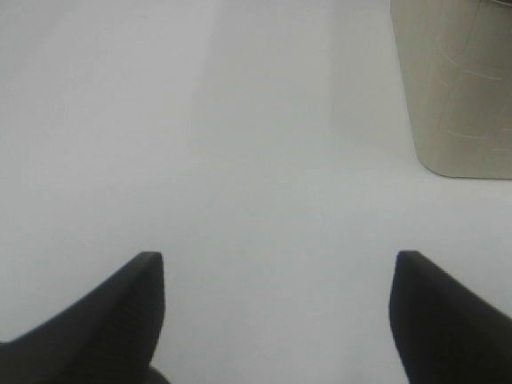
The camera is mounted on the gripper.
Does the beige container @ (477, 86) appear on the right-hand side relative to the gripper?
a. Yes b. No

a

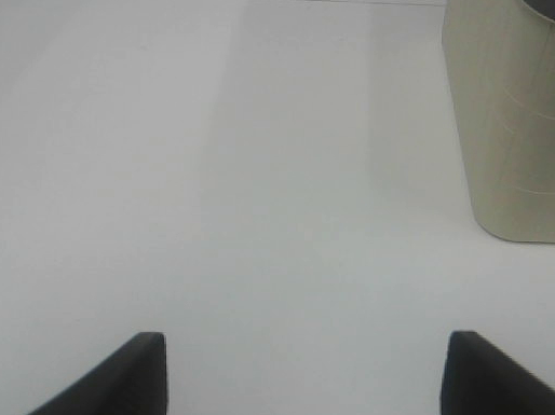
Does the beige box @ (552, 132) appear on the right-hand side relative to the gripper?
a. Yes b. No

a

